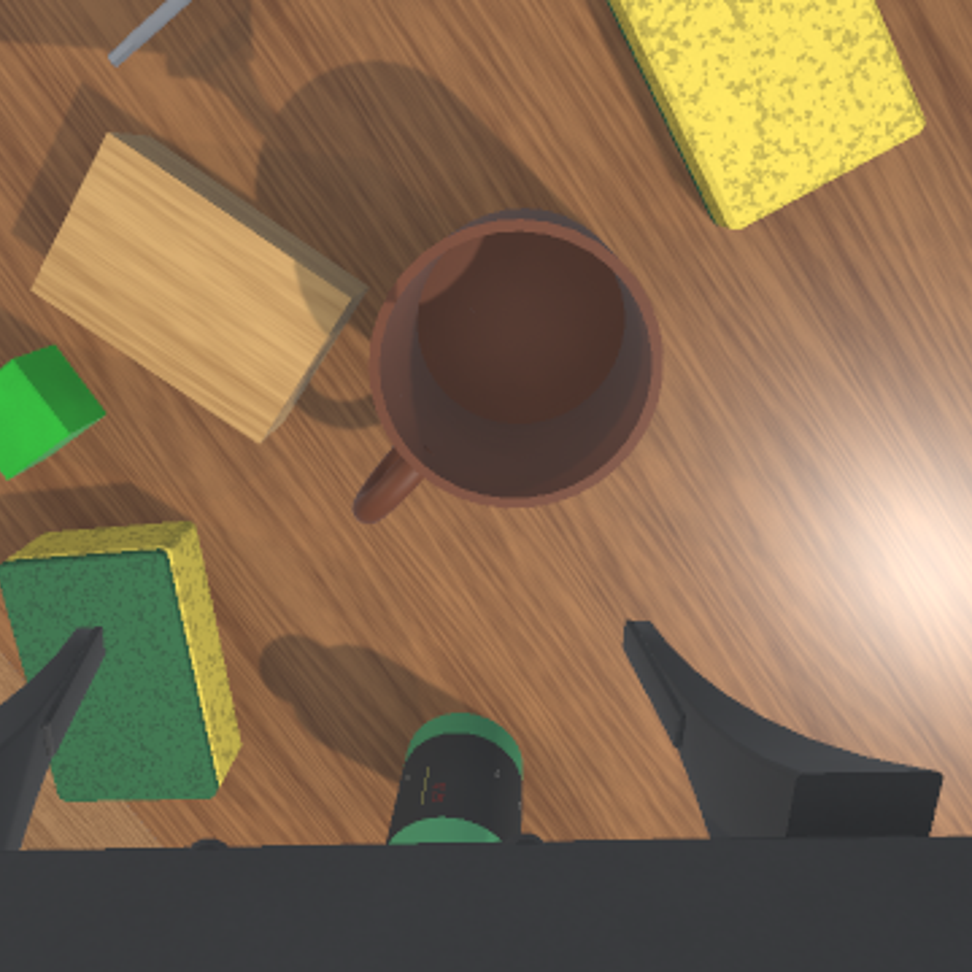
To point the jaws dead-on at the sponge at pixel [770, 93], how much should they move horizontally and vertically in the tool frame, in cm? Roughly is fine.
12cm right, then 10cm up
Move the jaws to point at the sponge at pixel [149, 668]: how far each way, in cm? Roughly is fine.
8cm left, then 11cm down
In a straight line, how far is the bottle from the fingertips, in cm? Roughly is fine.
20cm
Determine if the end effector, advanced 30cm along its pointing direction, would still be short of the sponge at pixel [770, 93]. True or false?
False
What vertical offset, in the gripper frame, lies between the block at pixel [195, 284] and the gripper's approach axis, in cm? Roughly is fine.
4cm up
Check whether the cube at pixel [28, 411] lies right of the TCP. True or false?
False
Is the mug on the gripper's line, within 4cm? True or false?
False
